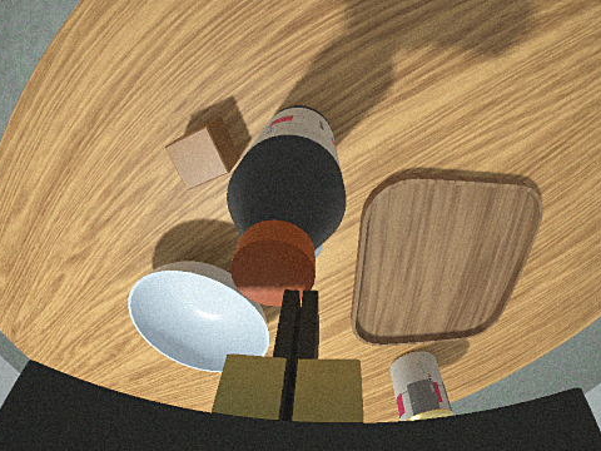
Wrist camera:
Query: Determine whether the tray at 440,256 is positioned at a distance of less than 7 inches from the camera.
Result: Nope.
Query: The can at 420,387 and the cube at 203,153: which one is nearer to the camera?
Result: cube
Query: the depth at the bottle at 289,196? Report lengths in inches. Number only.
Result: 4.9
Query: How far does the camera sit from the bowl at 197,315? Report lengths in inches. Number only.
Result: 15.2
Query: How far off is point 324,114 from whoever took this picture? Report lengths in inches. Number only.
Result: 10.3
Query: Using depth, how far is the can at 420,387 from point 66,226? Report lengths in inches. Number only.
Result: 20.3
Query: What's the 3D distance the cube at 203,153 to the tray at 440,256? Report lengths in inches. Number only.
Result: 10.6
